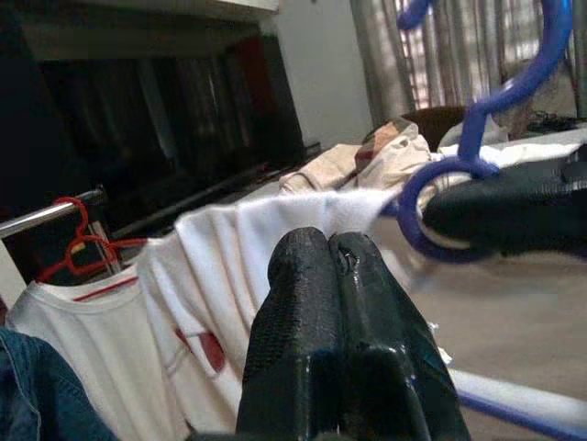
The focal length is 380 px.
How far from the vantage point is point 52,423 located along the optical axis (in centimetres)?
46.1

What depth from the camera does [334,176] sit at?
2.668 feet

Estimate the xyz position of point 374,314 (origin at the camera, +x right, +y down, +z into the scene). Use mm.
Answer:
(14, 16, 63)

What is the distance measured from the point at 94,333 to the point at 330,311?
2.268 ft

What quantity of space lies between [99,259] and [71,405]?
0.242 metres

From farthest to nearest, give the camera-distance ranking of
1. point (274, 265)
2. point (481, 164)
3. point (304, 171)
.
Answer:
1. point (304, 171)
2. point (481, 164)
3. point (274, 265)

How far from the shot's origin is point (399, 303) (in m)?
0.067

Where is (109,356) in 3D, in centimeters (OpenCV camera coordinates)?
(-32.1, 23.5, 64.6)

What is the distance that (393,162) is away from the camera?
0.743m

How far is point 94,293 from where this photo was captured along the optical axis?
642 mm

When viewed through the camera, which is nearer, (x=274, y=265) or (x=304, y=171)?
(x=274, y=265)

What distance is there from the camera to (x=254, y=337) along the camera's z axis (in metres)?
0.069

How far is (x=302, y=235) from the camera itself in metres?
0.093

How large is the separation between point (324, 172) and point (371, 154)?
4.67 inches

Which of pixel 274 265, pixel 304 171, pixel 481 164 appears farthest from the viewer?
pixel 304 171

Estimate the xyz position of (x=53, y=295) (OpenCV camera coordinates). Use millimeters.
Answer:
(-397, 121, 612)

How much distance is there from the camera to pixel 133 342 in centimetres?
66.8

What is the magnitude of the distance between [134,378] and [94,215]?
0.303 metres

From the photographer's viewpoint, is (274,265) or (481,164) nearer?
(274,265)

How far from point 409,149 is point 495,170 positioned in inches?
25.11

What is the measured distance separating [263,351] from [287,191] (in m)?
0.758

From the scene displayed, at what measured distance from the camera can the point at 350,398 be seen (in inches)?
2.42
